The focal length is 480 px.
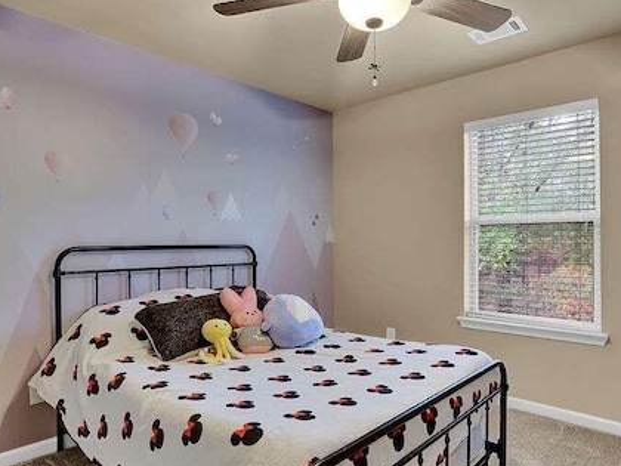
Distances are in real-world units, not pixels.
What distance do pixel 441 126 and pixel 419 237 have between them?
2.78 feet

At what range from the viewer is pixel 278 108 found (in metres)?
3.83

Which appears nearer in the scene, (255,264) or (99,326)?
(99,326)

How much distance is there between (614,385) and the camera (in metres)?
2.75

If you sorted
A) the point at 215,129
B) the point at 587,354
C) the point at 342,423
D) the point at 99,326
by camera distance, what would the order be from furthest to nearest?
1. the point at 215,129
2. the point at 587,354
3. the point at 99,326
4. the point at 342,423

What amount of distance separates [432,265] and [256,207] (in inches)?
55.4

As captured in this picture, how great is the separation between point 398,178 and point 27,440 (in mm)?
2977

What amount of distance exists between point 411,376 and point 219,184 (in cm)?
201

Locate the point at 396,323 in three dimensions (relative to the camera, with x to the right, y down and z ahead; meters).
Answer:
(0.70, 0.73, 3.82)

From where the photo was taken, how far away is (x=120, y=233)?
113 inches

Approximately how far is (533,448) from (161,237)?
250cm

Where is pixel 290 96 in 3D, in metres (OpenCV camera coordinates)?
(-0.16, -1.10, 3.87)

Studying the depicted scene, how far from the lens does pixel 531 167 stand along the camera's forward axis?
312 centimetres

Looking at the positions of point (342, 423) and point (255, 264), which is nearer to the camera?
point (342, 423)

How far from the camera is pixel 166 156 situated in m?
3.10

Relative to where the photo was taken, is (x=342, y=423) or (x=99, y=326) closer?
(x=342, y=423)

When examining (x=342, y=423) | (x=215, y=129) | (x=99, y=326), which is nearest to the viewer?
(x=342, y=423)

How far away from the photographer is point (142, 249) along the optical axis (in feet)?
9.63

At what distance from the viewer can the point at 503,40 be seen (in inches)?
111

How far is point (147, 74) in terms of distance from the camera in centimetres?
301

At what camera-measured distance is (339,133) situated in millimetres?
4259

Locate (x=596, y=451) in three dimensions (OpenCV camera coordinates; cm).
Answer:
(153, 117, 251)

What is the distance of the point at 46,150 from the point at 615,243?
3.24 meters
